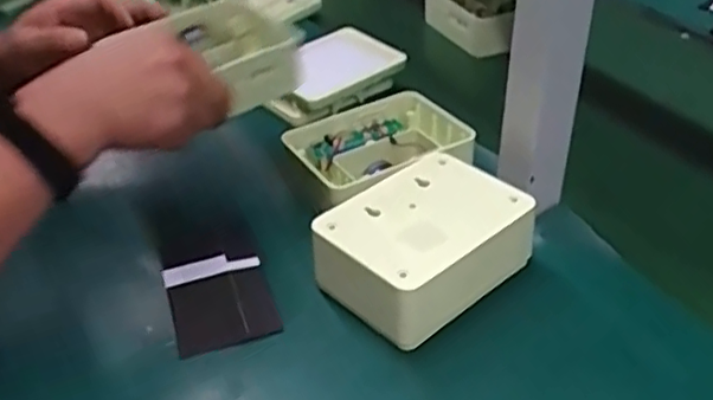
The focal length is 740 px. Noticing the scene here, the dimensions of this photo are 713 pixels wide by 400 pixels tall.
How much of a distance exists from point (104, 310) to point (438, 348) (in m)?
0.233

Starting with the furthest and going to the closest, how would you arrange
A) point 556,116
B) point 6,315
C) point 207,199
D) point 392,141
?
point 207,199 → point 392,141 → point 556,116 → point 6,315

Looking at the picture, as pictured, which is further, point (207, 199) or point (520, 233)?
point (207, 199)

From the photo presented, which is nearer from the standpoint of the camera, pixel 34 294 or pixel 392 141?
pixel 34 294

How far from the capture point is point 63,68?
0.493 m

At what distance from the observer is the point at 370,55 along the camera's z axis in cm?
85.8

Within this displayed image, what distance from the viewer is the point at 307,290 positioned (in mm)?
540

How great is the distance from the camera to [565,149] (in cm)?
57.1

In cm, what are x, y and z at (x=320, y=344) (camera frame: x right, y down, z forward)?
(-2.5, 9.9, 50.3)

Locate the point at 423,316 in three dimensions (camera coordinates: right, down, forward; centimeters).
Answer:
(4.4, 7.6, 48.2)

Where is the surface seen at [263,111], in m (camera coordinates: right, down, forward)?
(-0.081, -0.077, 0.640)

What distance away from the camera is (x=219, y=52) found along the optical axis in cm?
61.6

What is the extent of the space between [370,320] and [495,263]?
98 mm

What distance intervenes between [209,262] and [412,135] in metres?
0.208

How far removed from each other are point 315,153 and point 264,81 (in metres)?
0.080

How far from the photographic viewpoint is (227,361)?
0.501 m

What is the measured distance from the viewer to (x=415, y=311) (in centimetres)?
47.2

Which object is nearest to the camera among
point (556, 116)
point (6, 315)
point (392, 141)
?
point (6, 315)

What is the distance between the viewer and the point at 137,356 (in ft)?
1.661

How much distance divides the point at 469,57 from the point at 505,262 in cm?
42.1

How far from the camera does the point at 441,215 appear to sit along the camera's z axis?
20.95 inches

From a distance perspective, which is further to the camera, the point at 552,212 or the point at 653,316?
the point at 552,212

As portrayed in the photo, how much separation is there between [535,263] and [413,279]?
0.122 m
